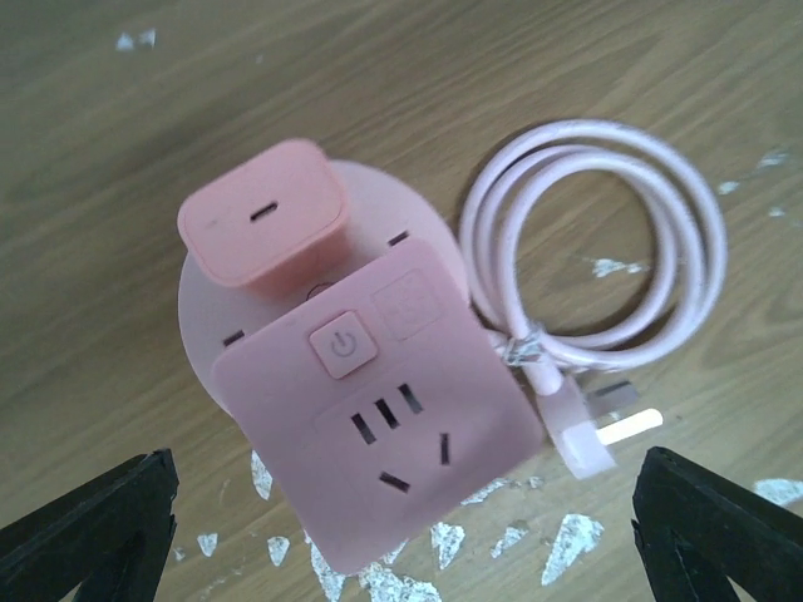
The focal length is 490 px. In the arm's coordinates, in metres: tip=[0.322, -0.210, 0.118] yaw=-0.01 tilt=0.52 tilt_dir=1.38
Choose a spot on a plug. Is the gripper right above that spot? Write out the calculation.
Plug: pixel (264, 228)
Spot straight below the gripper: (395, 461)
Gap right in the image ≈ -0.032 m
Gap up in the image ≈ 0.057 m
Image right, in the arm's axes = (cos(yaw), sin(yaw)) = (cos(-0.01), sin(-0.01)) = (1.000, -0.010)
Image up, in the arm's axes = (-sin(yaw), cos(yaw)) = (0.010, 1.000)
Move = gap right × image right + gap up × image up = -0.032 × (1.000, -0.010) + 0.057 × (0.010, 1.000) = (-0.031, 0.057) m
Goal = tip + move = (0.322, -0.210) + (-0.031, 0.057) = (0.291, -0.153) m
Distance to move = √((-0.031)² + 0.057²) = 0.065 m
Lined up (within 0.02 m)? 0.065 ≥ 0.02, so no
